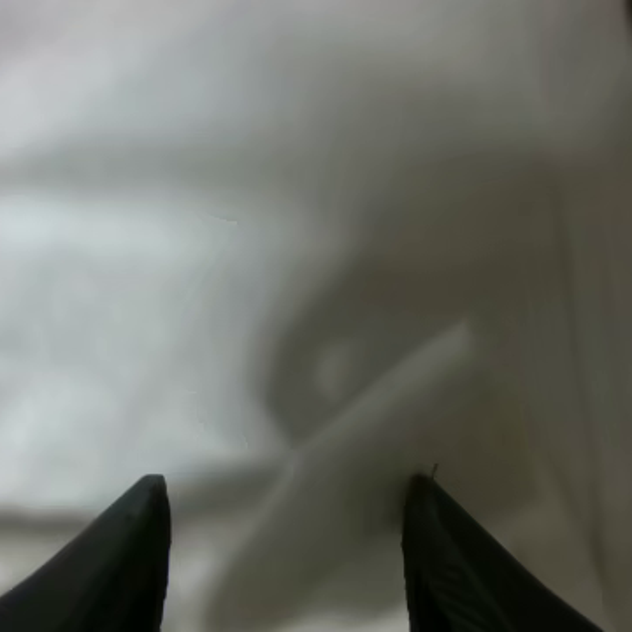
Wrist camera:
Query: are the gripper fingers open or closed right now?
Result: the gripper fingers are open, with a gap between them.
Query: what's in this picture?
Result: a blurry close-up of wrinkled, pale grey-white material that looks like cloth, with two dark gripper tips poking in at the bottom.
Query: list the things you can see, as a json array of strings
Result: ["pale wrinkled cloth-like material", "left dark gripper finger", "right dark gripper finger"]
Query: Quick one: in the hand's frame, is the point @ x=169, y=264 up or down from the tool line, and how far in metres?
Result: 0.026 up
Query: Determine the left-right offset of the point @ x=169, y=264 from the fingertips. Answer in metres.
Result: 0.028 left
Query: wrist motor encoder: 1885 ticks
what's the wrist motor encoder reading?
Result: the wrist motor encoder reads 1885 ticks.
